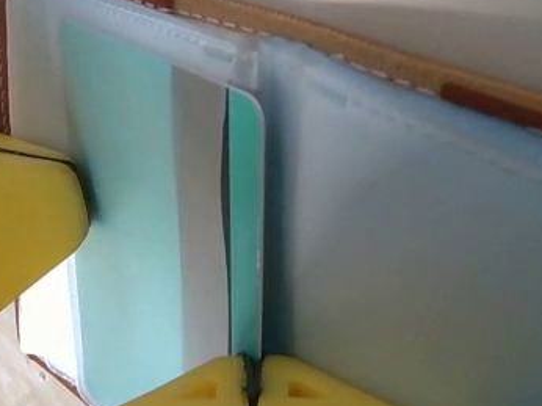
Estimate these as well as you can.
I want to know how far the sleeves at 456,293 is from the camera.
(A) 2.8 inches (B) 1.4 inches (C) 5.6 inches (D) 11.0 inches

A

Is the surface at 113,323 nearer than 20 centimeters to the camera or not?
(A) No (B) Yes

B

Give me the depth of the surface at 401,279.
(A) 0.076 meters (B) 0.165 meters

A

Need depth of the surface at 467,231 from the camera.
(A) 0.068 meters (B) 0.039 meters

A

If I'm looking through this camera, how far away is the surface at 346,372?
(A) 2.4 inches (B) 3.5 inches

B

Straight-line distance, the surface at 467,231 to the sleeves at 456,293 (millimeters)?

8 millimeters

